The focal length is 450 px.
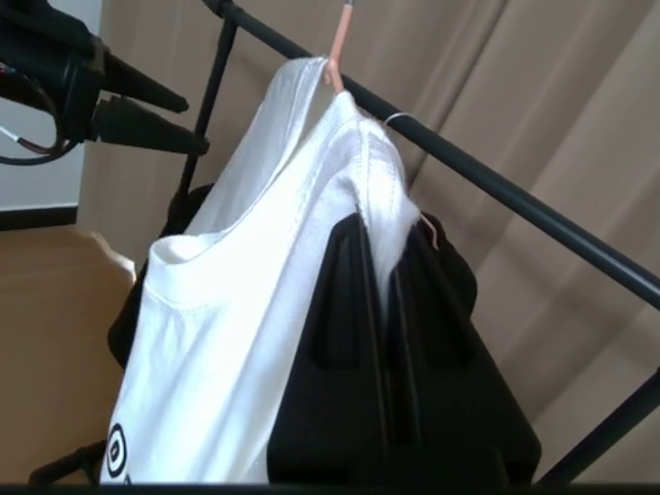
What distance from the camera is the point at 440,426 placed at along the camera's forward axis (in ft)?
0.24

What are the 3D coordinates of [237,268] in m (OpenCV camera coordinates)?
(-0.040, 0.009, 0.192)

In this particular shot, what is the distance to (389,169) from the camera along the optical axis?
115 millimetres

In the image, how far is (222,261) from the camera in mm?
198

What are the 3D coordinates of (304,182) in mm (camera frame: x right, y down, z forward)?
(-9, -25, 171)

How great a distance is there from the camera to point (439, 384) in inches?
3.12

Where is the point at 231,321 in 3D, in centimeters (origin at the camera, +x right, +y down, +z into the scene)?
(-4.0, 3.1, 18.5)

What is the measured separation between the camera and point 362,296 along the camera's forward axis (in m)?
0.10

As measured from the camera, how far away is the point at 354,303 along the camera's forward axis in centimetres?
9.5

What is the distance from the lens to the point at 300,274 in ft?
0.48

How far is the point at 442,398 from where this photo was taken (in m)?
0.08

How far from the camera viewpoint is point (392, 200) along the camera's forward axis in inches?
4.32
